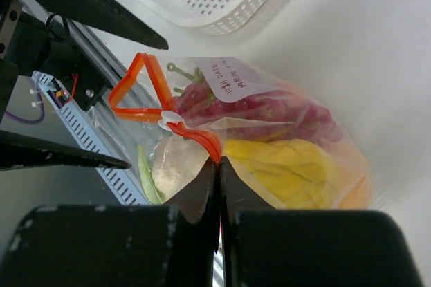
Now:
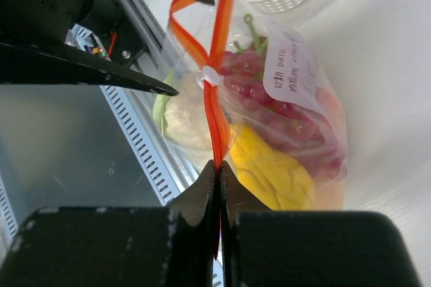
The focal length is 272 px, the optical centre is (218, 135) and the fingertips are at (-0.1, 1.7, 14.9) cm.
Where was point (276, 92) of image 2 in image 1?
[231, 96]
